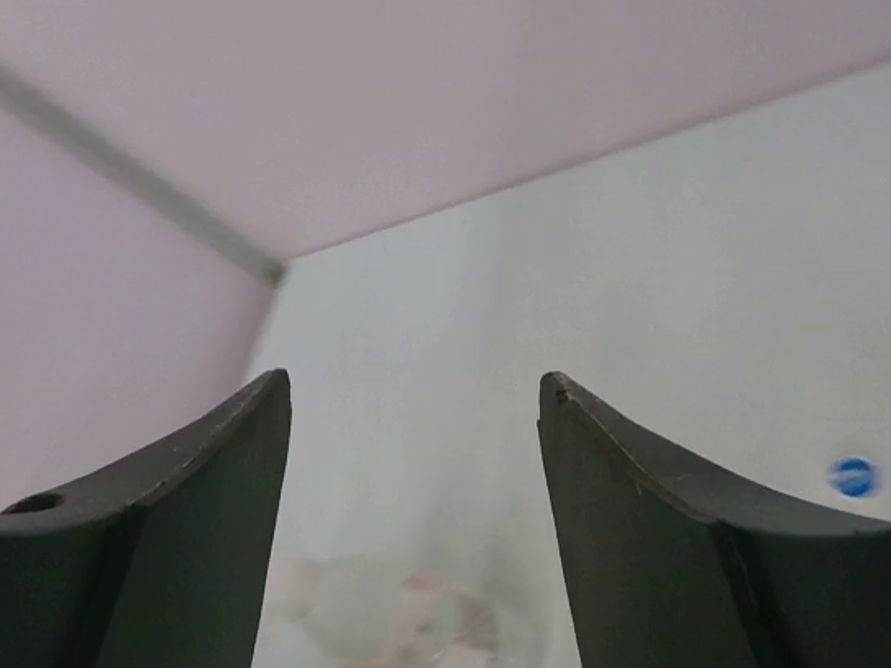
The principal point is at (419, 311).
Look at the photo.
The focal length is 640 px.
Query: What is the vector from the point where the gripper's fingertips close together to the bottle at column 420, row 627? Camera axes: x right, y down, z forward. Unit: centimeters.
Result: (0.2, 17.3, 23.3)
